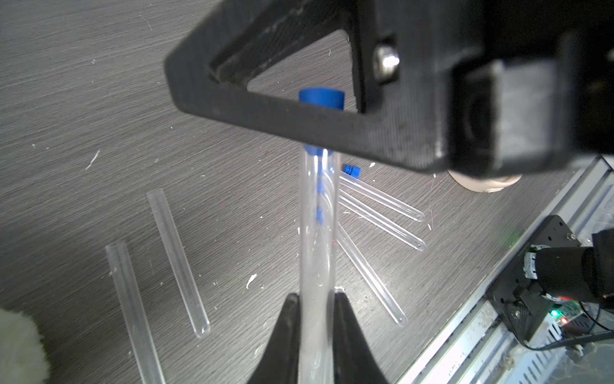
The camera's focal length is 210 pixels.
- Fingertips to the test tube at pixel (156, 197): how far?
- 22.5 cm
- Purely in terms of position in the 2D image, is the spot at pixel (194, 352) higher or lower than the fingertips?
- lower
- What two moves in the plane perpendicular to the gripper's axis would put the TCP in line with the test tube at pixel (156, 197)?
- 17.0 cm left, 3.0 cm down
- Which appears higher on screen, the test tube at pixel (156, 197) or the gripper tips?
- the test tube at pixel (156, 197)
